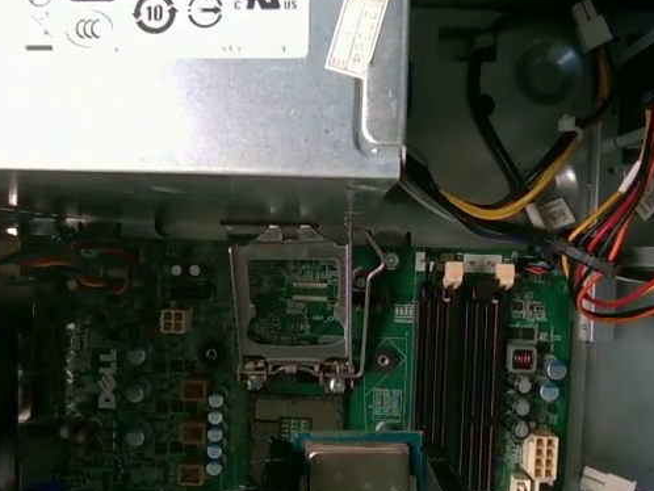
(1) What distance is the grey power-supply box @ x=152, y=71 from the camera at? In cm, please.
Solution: 8.4
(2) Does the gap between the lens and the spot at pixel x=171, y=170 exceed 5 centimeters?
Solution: yes
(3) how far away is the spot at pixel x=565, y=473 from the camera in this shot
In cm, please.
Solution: 22.9
